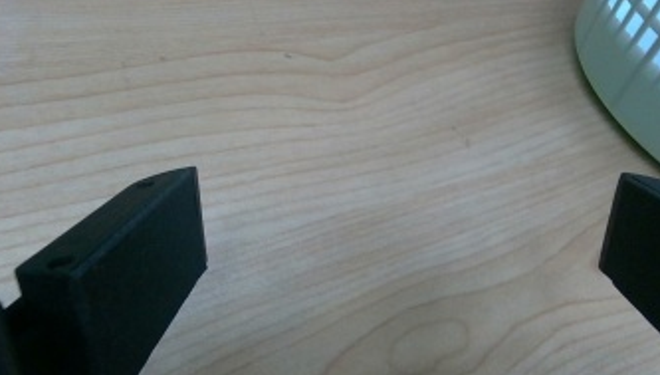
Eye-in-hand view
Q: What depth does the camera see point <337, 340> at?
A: It's 0.118 metres away.
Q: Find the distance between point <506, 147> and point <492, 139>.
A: Around 0.006 metres.
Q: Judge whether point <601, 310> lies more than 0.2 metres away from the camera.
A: no
